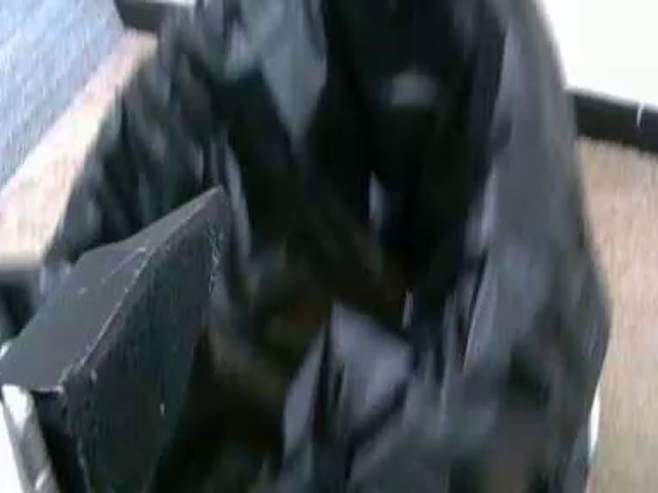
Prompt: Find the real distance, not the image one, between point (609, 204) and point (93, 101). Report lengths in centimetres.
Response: Somewhere around 73 cm.

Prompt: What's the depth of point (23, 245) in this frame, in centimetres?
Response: It's roughly 75 cm from the lens.

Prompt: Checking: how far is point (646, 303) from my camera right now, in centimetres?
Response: Point (646, 303) sits about 54 cm away.

